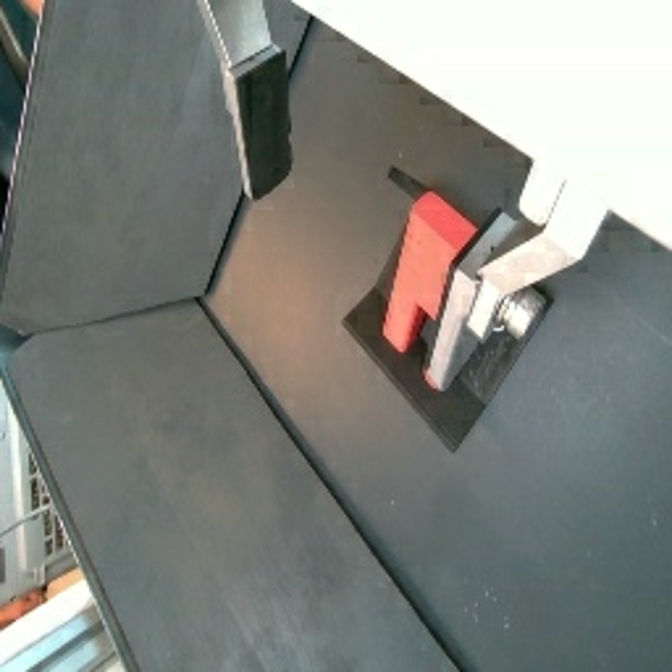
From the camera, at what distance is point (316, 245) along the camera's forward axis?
0.399m

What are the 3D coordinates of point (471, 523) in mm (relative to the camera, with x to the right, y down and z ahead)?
(118, 116, 337)

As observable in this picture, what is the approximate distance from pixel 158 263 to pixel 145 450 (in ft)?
0.505

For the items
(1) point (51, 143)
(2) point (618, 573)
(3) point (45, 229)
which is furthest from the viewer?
(3) point (45, 229)

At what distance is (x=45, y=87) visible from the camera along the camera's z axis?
381mm

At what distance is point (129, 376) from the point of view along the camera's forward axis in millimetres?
453

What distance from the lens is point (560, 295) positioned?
0.962ft

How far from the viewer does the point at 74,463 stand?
41.6 centimetres

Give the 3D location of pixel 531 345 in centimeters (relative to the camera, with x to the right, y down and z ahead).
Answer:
(15.2, 0.5, 30.5)

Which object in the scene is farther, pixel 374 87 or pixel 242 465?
pixel 242 465

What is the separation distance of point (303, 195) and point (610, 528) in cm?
32.6

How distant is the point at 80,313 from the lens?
1.552 feet

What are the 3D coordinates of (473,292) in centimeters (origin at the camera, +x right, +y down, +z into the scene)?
(3.7, -0.8, 10.5)

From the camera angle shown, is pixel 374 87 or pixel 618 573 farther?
pixel 374 87

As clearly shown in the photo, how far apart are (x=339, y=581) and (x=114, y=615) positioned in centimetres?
20.4

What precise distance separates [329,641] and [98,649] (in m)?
0.231

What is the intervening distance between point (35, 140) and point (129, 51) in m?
0.117

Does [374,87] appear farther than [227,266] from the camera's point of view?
No

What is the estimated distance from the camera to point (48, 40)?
1.201ft

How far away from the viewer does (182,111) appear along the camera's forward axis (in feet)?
1.315

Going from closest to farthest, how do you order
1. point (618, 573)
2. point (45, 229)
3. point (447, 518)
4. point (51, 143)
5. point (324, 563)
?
point (618, 573) → point (447, 518) → point (324, 563) → point (51, 143) → point (45, 229)

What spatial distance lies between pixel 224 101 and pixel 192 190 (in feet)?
0.253

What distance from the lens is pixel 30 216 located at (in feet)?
1.392
